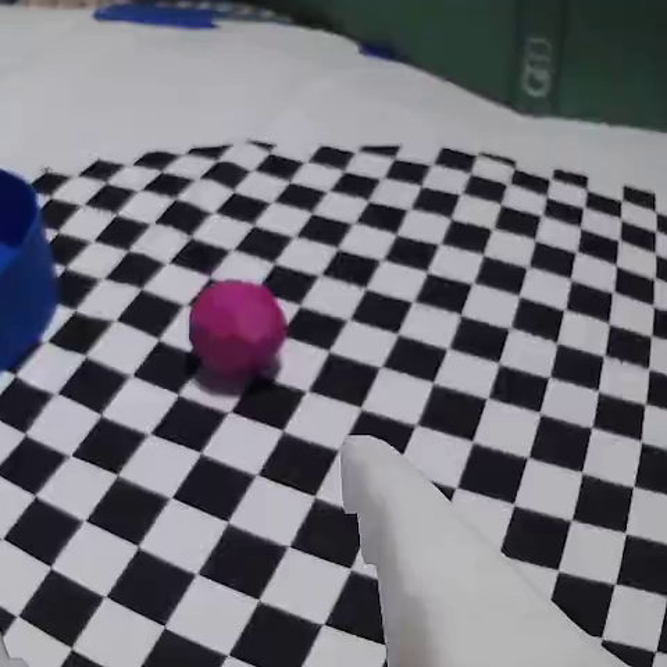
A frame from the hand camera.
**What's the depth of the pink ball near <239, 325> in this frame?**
25.1 cm

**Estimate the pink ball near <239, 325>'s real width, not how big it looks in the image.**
3.2 cm

